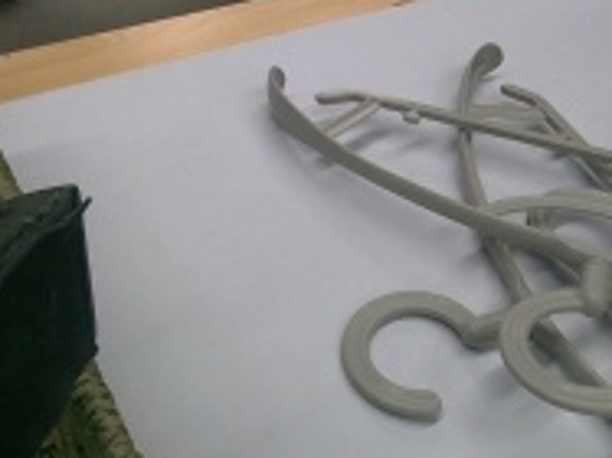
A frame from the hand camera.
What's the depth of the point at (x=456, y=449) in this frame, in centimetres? roughly 27.7 cm
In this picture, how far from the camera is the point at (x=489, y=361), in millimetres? roughly 308 mm
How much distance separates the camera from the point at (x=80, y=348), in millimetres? roughly 91 mm
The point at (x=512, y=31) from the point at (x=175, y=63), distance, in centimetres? roughly 26.1 cm
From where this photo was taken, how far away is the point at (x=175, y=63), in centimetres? roughly 47.8 cm
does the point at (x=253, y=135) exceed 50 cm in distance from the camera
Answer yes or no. no
